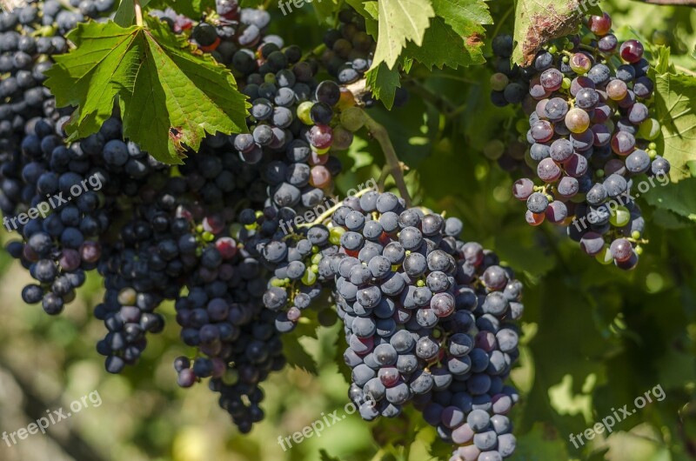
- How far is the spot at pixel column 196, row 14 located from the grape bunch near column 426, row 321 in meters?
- Approximately 0.243m.
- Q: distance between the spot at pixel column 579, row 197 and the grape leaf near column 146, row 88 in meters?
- Approximately 0.264m.
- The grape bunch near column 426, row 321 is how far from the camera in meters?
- Approximately 0.611m.
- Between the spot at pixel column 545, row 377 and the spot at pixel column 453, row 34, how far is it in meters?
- Approximately 0.301m.
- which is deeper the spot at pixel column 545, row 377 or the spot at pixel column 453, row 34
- The spot at pixel column 545, row 377.
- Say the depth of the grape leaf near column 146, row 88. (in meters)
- Approximately 0.648m.
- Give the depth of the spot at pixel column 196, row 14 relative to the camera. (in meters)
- Approximately 0.682m.
